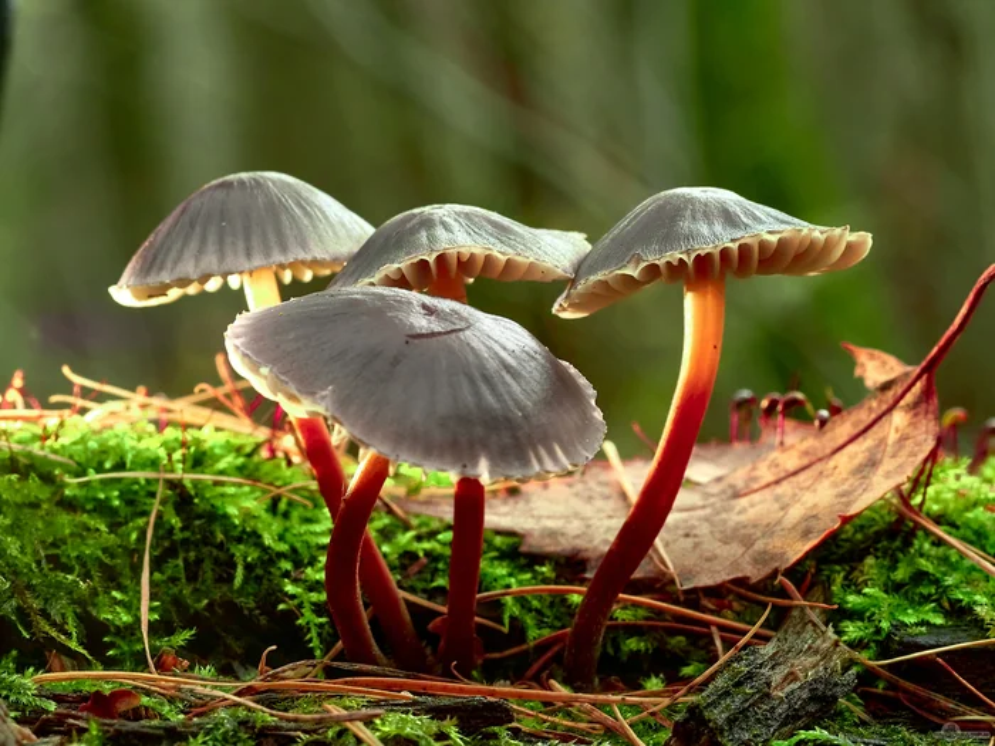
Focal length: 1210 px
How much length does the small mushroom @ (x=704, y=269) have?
It comes to about 42 mm.
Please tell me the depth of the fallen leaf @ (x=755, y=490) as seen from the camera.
116 mm, roughly.
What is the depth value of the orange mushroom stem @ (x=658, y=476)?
Its depth is about 99 mm.
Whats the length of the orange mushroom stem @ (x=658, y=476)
around 35 mm
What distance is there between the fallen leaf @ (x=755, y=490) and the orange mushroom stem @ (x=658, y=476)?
Approximately 21 mm.
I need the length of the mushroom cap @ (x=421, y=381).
27 mm.
